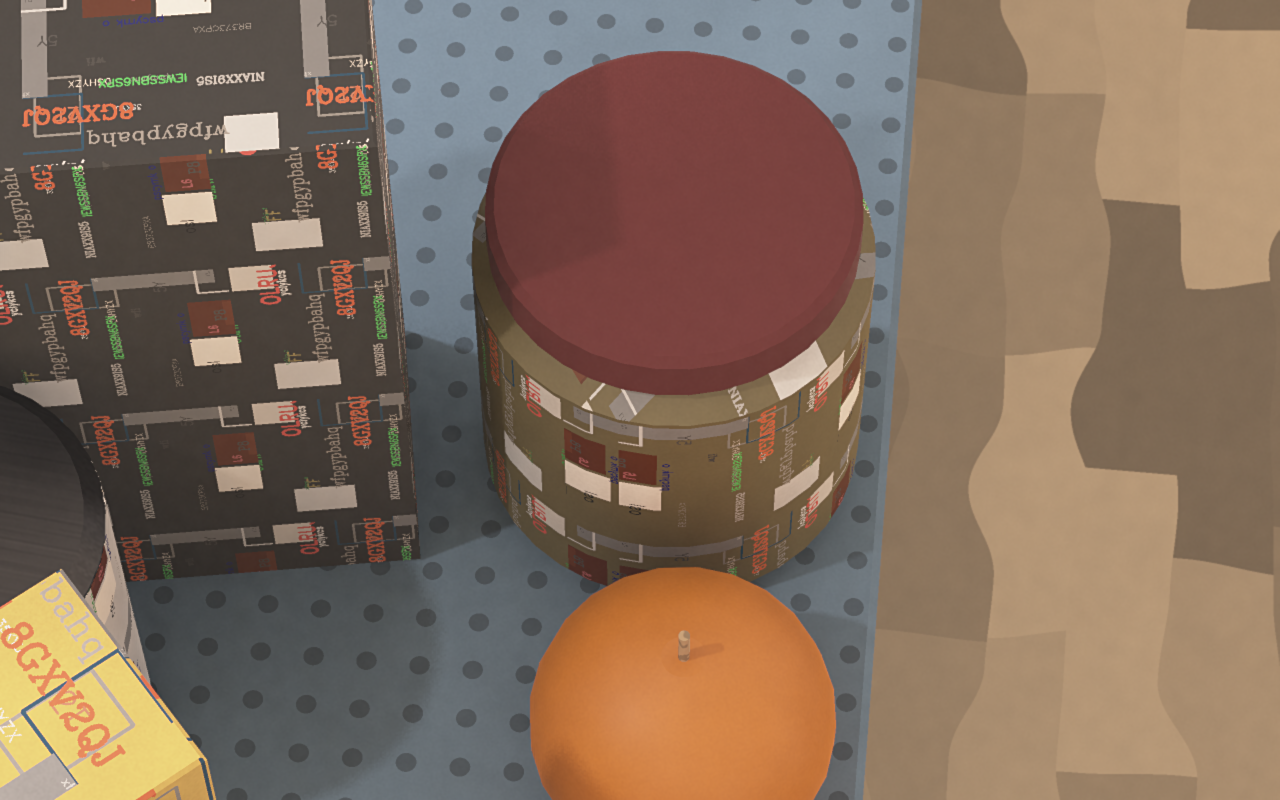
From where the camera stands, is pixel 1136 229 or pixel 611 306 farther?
pixel 1136 229

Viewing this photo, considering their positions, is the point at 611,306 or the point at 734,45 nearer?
the point at 611,306

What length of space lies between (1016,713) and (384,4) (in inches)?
33.45

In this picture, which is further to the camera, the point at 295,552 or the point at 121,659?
the point at 295,552

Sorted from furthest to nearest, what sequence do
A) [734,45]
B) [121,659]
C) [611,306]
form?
1. [734,45]
2. [611,306]
3. [121,659]

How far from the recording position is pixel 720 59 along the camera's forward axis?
34.11 inches

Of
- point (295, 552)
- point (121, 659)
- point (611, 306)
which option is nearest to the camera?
point (121, 659)

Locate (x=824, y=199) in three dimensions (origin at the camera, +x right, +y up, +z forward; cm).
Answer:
(4.0, 4.4, 84.8)

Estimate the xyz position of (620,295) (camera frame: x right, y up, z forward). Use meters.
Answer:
(-0.004, 0.022, 0.836)

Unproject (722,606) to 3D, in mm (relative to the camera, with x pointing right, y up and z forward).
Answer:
(18, -45, 850)

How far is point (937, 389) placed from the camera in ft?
6.130

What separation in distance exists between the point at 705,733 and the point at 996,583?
992 millimetres

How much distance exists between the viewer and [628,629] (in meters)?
0.846

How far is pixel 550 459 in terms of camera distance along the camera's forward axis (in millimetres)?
875

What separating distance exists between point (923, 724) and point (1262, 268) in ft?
0.986

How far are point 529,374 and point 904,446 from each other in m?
1.015

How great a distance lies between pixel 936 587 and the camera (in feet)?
5.955

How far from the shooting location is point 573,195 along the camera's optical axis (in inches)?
33.40

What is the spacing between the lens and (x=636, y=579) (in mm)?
862

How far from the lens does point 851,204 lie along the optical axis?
33.35 inches

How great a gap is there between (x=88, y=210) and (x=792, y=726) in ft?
0.625

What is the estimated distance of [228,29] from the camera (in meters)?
0.785

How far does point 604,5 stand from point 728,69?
0.476 ft
